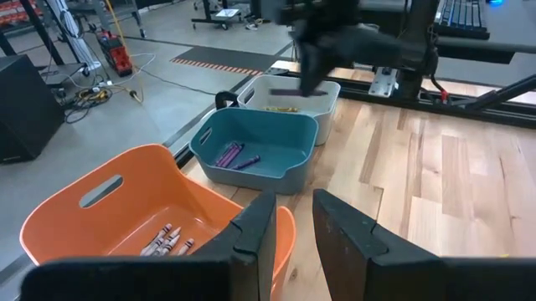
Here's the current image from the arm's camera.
Q1. What's the distance from my viewpoint to the teal bin at pixel (276, 134)? [inches] Number only.
A1. 20.9

Q2. What's the distance from my viewpoint to the purple crayon at pixel (255, 159)? [inches] Number only.
A2. 20.4

Q3. Please estimate the real-world length of the teal bin at pixel (276, 134), taking its longest visible dimension. [inches] Number only.
A3. 8.6

Q4. Distance of the teal bin at pixel (276, 134) relative to the purple crayon at pixel (255, 159)? [inches] Number only.
A4. 2.5

